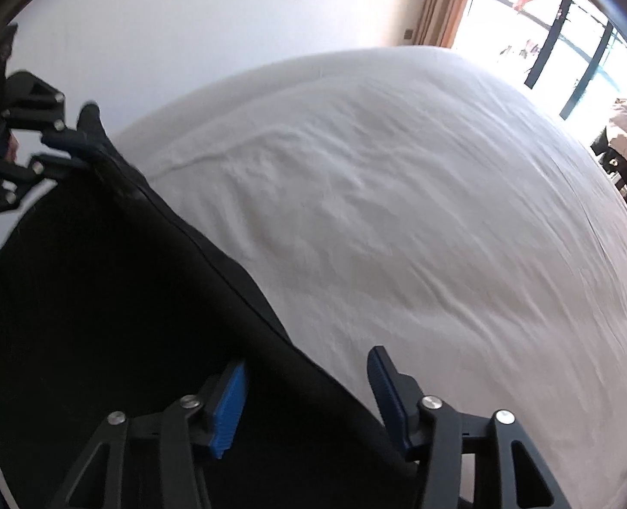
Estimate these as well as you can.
Operator: Taking pixel (357, 365) as the reference, how far behind it is pixel (136, 133) in depth? Answer in mm. No need to be exact.
Robot: 85 millimetres
Operator: Between pixel (462, 301) and pixel (406, 155), which is further from where the shot was taken?
Robot: Pixel (406, 155)
Operator: whats closer to the camera pixel (503, 238) or pixel (137, 322)
Robot: Pixel (137, 322)
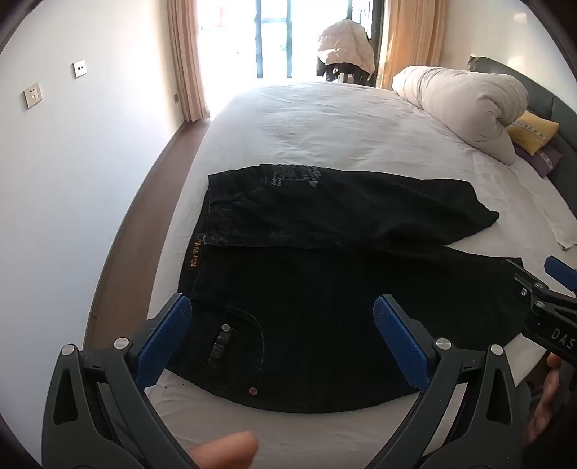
Operator: Between pixel (277, 372) and pixel (410, 370), which is further from where the shot was taken?
Robot: Pixel (277, 372)
Operator: whats closer to the camera pixel (414, 306) or pixel (120, 251)
Robot: Pixel (414, 306)
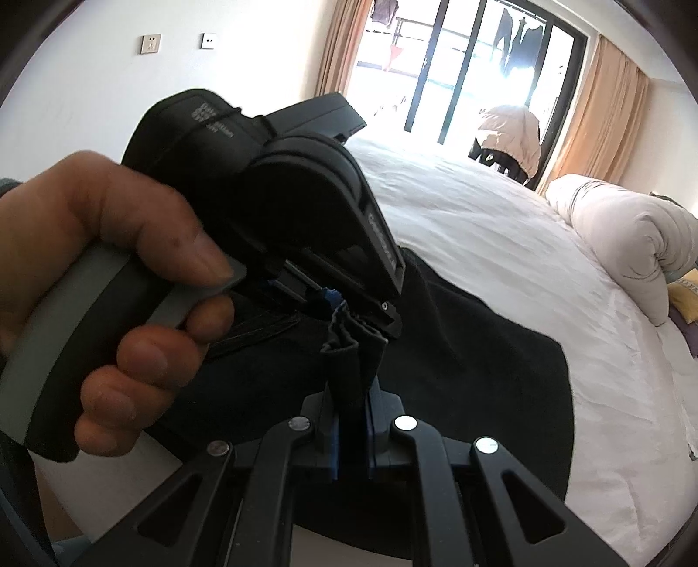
Operator: Between pixel (296, 471) and pixel (343, 525), which is further from where the shot was taken?
Robot: Pixel (343, 525)
Operator: whats closer to the camera pixel (241, 241) or pixel (285, 101)
Robot: Pixel (241, 241)
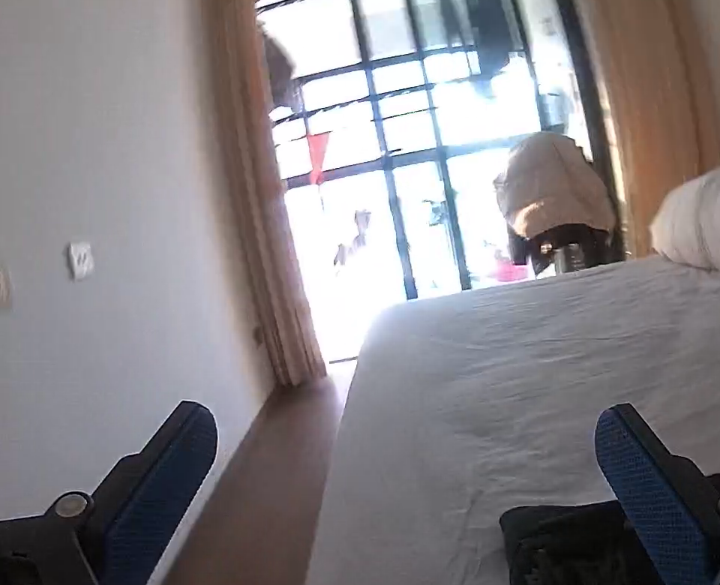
Operator: Between pixel (323, 236) and pixel (526, 333), which is further from where the shot was taken?
Robot: Pixel (323, 236)
